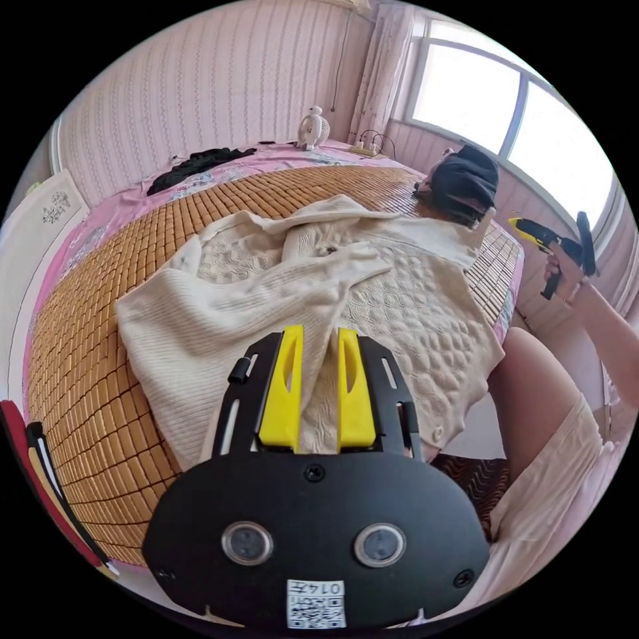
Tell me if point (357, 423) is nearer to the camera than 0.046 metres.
No.

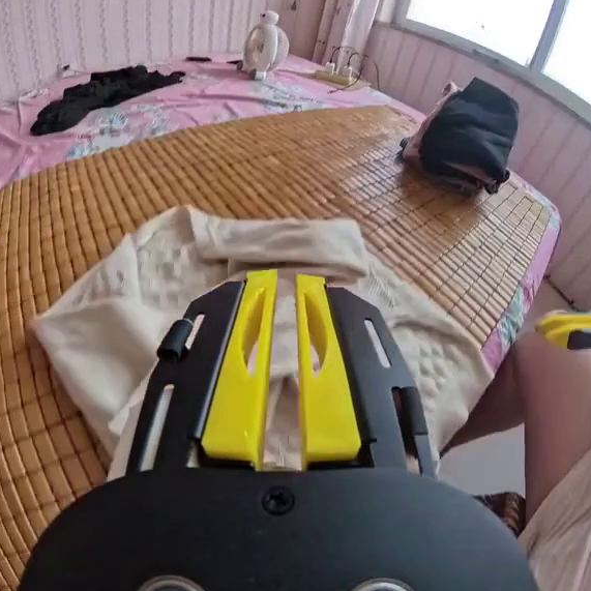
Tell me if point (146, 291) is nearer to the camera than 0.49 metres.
Yes.

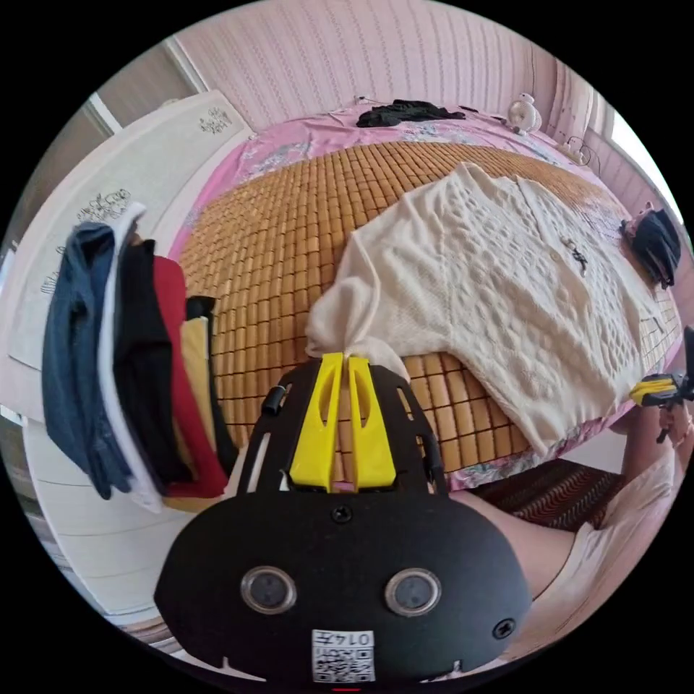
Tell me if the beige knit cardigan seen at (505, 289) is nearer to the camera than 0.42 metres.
Yes.

